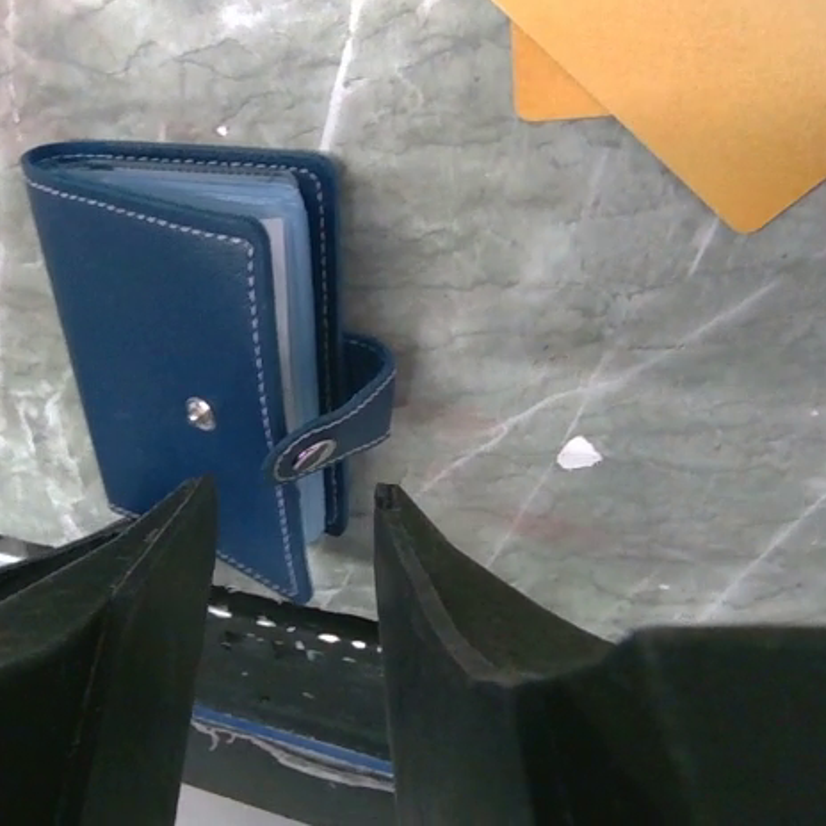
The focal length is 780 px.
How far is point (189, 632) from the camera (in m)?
0.119
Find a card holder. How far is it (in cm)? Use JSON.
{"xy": [187, 230], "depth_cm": 15.2}
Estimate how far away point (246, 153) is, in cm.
16.8
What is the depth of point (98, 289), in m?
0.176
